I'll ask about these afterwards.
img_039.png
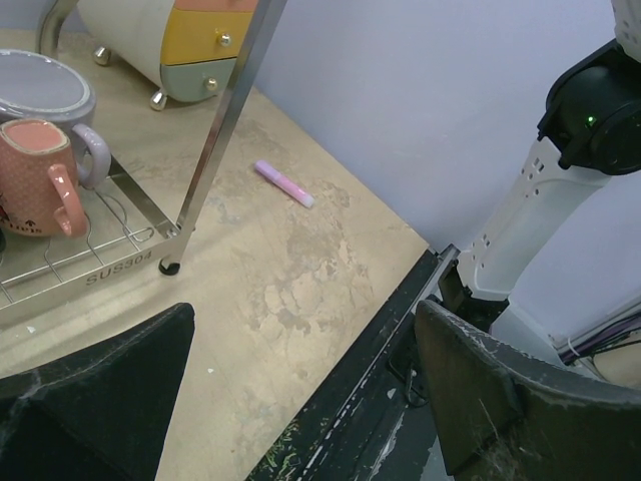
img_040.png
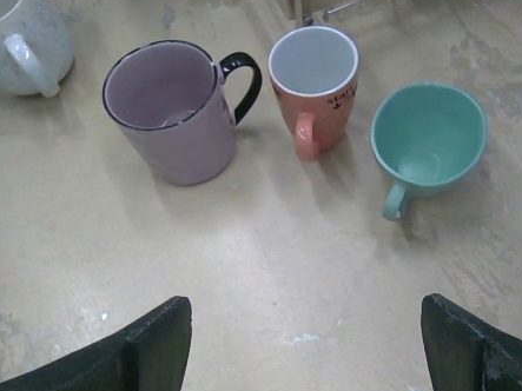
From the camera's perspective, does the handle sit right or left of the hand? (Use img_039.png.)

left

